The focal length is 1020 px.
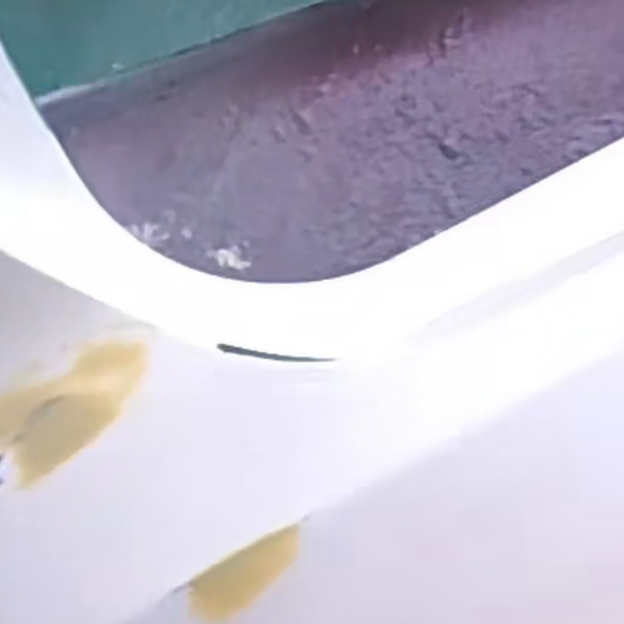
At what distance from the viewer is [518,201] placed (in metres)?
0.432

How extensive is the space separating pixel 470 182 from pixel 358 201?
0.061m

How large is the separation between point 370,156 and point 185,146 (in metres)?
0.098

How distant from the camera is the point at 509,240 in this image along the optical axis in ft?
1.332

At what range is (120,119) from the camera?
1.716ft

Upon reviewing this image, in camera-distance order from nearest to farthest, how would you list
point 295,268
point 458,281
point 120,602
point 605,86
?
point 120,602
point 458,281
point 295,268
point 605,86

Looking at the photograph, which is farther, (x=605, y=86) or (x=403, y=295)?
(x=605, y=86)

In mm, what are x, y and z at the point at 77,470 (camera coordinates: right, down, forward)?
(-83, 56, 361)

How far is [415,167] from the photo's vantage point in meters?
0.538

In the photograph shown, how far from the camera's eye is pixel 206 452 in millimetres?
347

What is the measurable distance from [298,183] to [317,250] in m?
0.040

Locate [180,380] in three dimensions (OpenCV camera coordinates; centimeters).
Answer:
(-4.7, 2.4, 36.3)

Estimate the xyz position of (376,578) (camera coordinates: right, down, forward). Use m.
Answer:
(0.020, 0.082, 0.324)

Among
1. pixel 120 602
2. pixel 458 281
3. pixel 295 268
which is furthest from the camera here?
pixel 295 268

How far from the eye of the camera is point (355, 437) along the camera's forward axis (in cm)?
33.6

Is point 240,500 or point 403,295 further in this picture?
point 403,295

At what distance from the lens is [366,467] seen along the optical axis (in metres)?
0.331

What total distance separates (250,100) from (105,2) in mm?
1205

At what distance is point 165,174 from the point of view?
0.520 m

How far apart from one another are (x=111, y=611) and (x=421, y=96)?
13.16 inches

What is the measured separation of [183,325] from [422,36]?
10.59 inches

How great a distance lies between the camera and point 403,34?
0.561 metres

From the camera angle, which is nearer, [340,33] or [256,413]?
[256,413]
